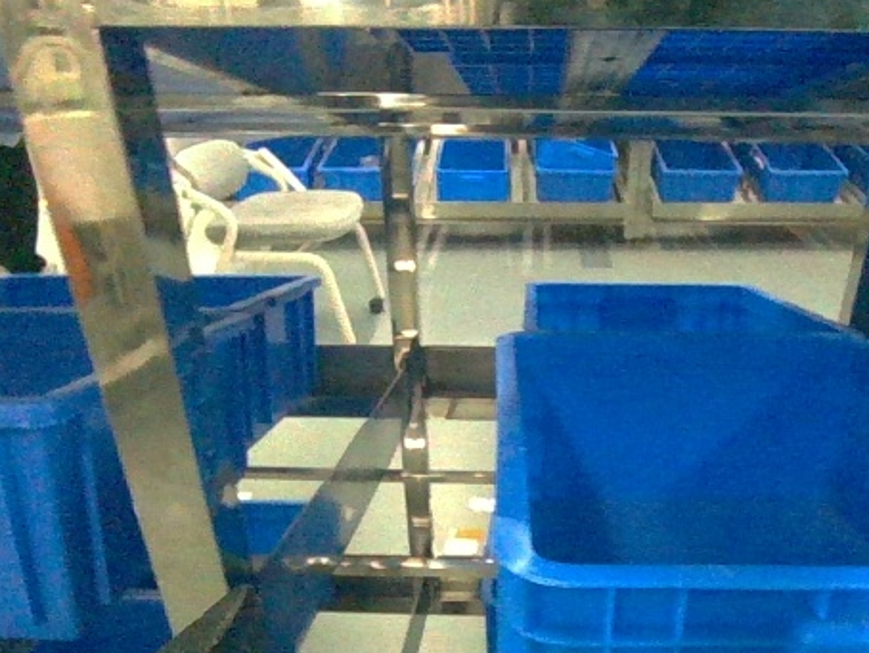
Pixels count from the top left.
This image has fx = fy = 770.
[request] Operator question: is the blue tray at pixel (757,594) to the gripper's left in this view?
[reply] no
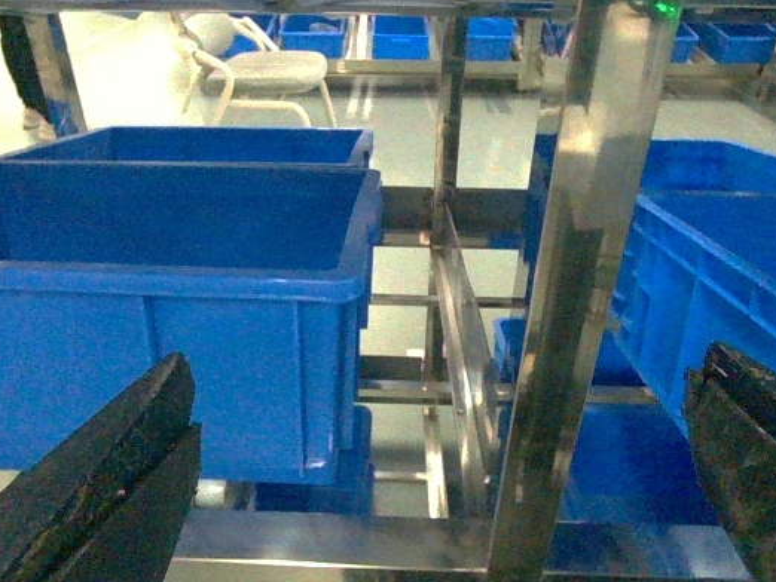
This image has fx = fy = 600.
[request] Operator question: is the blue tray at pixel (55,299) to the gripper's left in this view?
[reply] yes
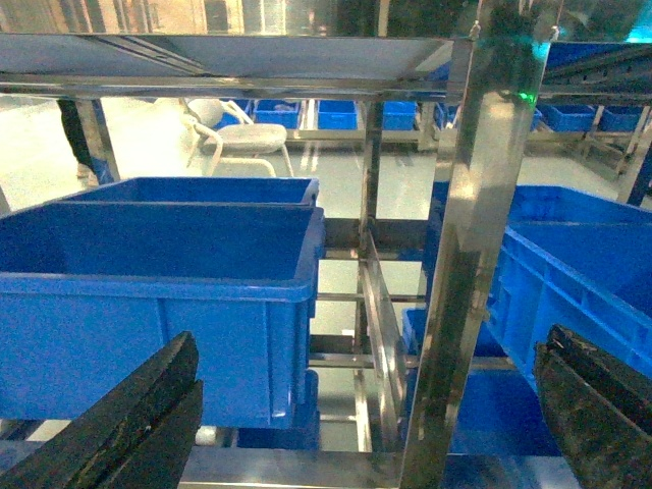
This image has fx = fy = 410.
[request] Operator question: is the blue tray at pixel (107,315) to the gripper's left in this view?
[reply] yes
